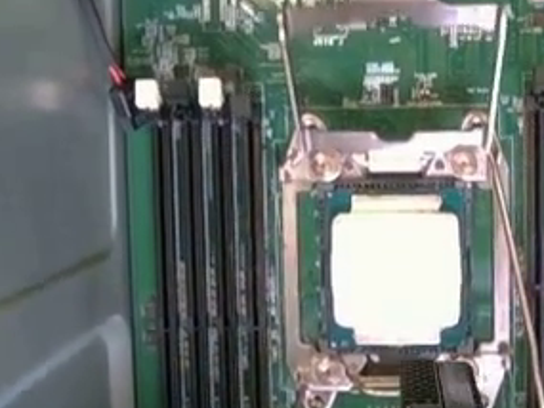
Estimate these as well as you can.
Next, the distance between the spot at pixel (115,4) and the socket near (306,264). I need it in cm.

10.8cm.

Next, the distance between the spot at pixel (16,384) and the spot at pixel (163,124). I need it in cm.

9.3cm.

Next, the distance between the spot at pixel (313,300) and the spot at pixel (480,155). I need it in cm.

7.4cm.

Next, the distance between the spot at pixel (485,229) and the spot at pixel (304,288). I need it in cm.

6.4cm.

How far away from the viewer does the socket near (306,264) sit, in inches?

10.1in.

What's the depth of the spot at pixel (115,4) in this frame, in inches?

10.1in.

